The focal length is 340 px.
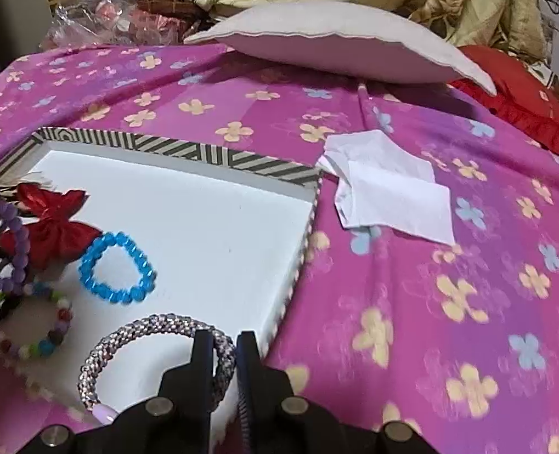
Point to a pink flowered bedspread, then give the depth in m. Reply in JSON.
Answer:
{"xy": [480, 317], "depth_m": 0.225}

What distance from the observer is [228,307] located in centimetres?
21.5

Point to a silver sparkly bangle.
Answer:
(146, 336)

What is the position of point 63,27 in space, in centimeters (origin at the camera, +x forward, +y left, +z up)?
(62.9, 52.5, 54.6)

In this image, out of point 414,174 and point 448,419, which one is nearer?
point 448,419

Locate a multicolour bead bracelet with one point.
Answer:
(41,334)

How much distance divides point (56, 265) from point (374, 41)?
0.438 meters

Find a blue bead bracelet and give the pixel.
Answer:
(118, 267)

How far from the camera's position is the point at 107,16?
73.1 cm

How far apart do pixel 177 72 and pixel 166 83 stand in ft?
0.082

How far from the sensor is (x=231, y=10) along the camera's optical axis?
2.250 ft

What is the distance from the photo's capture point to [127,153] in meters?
0.309

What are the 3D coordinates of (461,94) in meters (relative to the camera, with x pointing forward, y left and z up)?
(0.502, -0.331, 0.235)

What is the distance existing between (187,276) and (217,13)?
75.2 centimetres

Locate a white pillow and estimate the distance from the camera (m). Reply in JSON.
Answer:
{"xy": [338, 38], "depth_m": 0.382}

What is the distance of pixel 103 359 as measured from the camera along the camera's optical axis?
117mm

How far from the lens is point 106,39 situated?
711 mm

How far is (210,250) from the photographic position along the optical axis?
0.809 feet

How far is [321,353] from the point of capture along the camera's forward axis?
7.81 inches

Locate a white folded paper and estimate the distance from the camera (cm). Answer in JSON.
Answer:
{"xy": [390, 194], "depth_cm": 28.5}

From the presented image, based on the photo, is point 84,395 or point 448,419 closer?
point 84,395

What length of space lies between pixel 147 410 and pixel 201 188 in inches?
9.47

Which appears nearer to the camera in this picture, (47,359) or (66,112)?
(47,359)
